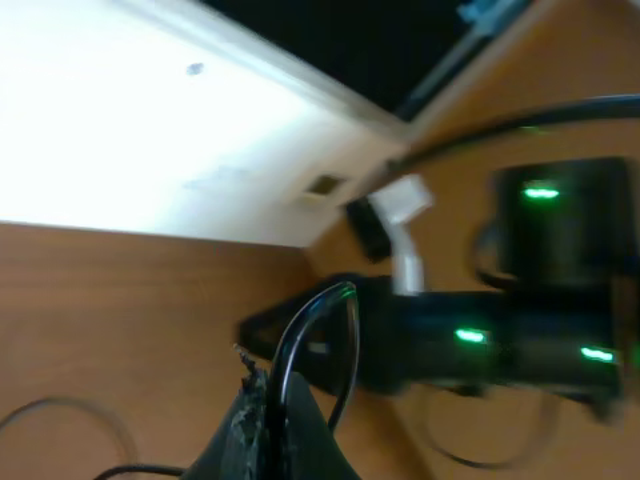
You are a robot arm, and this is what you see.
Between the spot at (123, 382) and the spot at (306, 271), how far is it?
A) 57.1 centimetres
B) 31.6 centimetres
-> A
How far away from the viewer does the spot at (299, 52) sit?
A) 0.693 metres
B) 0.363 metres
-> A
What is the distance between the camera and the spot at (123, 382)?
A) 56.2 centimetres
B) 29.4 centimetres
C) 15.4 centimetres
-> A
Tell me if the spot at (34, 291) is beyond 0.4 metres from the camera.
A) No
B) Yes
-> B
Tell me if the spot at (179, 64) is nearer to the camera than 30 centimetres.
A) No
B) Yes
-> A
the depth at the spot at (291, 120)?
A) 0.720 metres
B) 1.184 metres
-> A
